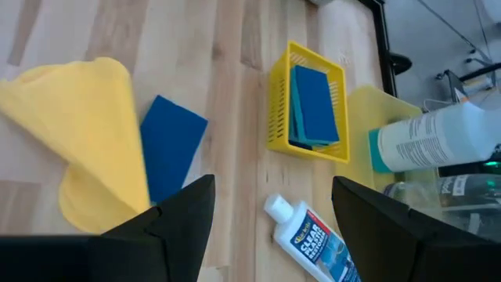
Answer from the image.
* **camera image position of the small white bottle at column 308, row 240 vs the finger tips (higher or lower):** lower
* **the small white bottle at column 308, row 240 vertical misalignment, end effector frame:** 6.4 inches down
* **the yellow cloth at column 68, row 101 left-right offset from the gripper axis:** 6.6 inches to the left
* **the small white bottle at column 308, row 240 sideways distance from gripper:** 2.4 inches to the right
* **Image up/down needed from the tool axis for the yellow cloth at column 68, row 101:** up
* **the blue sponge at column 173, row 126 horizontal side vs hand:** left
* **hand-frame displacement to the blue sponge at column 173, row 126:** 3.7 inches to the left / 1.0 inches down / 6.5 inches forward
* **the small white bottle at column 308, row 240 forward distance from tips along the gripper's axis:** 6.0 inches
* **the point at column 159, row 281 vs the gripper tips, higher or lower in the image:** lower
